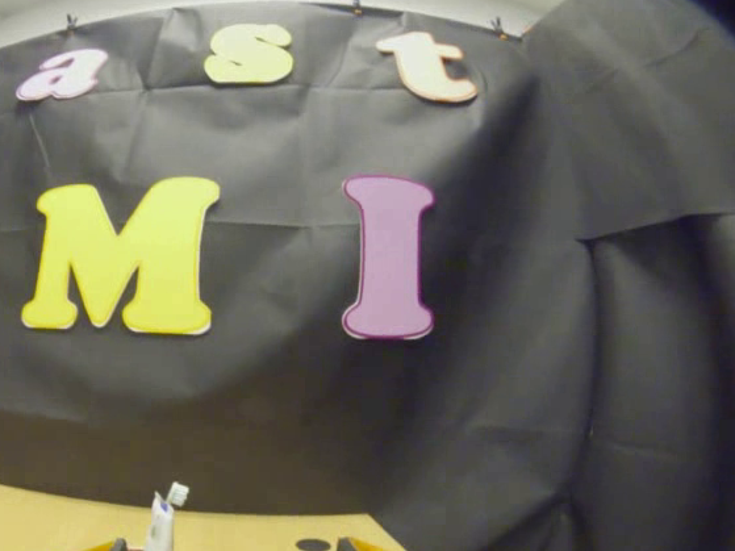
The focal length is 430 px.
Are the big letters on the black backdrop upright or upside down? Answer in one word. Upright
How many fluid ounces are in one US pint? One US pint contains 16 US fluid ounces.
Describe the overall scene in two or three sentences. A creased black backdrop hangs behind a light wooden table, with large colorful letters attached to it, including a yellow M and a purple I. A toothbrush and a white tube stand near the lower left. The tips of a gripper show at the bottom edge.
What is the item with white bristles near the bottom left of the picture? A toothbrush
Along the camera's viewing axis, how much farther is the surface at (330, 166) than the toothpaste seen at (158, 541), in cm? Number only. 51.4
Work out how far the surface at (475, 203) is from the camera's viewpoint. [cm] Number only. 77.2
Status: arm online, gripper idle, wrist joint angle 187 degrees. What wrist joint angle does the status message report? 187 degrees
